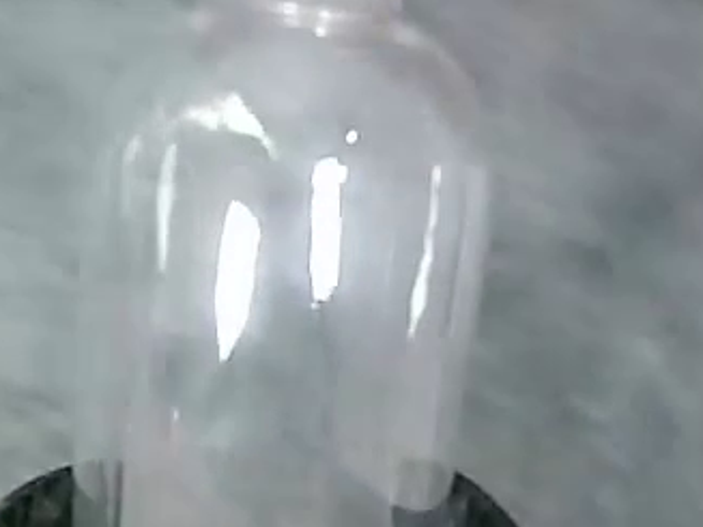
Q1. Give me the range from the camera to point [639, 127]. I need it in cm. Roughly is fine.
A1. It's 17 cm away.

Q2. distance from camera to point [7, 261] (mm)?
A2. Around 153 mm.

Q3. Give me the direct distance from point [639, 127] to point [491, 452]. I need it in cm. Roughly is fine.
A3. About 6 cm, straight-line.

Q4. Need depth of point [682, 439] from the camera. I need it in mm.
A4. 179 mm.

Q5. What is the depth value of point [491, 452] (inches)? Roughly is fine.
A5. The depth is 7 in.

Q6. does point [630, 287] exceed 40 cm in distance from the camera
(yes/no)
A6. No.

